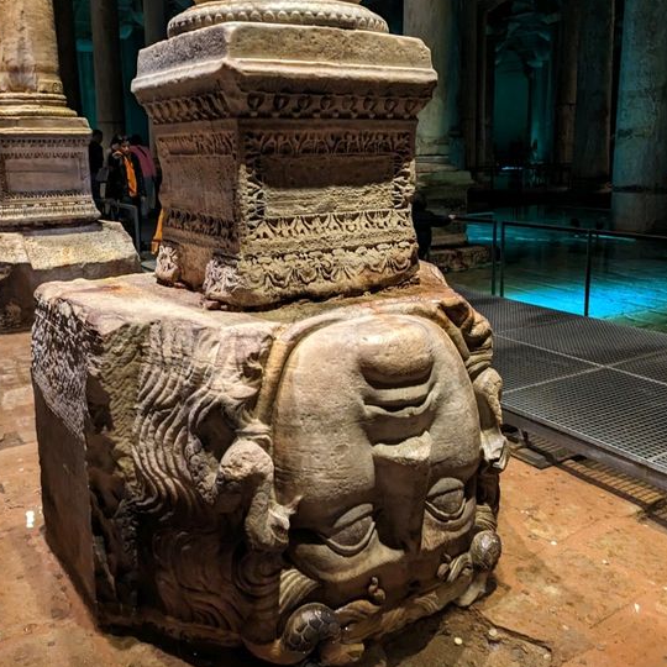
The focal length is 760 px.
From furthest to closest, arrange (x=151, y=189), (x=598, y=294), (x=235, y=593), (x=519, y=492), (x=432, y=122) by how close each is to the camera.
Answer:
(x=151, y=189) > (x=432, y=122) > (x=598, y=294) > (x=519, y=492) > (x=235, y=593)

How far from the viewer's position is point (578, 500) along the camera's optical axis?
131 inches

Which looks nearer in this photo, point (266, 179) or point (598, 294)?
point (266, 179)

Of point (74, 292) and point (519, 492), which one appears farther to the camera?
point (519, 492)

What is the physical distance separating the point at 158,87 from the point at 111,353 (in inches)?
37.9

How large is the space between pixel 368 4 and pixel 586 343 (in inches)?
690

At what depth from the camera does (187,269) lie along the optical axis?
9.56ft

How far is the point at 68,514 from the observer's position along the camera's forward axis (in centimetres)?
269

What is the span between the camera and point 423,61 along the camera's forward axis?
8.72 ft

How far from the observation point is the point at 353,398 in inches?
86.8

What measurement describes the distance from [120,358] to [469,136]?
57.8ft

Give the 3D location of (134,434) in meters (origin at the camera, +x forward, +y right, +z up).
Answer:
(2.33, -0.61, -0.31)

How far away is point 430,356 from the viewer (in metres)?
2.28

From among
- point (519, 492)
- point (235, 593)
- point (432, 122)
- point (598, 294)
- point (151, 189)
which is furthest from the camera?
point (151, 189)

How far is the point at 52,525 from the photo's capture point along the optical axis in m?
2.92

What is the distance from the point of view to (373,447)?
7.39ft

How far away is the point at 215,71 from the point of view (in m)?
2.26

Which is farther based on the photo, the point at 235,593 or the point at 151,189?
the point at 151,189

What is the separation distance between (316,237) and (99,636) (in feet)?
4.80

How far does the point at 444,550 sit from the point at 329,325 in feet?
2.64

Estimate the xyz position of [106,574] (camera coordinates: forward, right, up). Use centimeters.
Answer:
(240, -71, -75)

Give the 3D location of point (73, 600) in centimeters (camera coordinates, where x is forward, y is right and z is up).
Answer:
(262, -88, -91)

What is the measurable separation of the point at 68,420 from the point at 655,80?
978cm
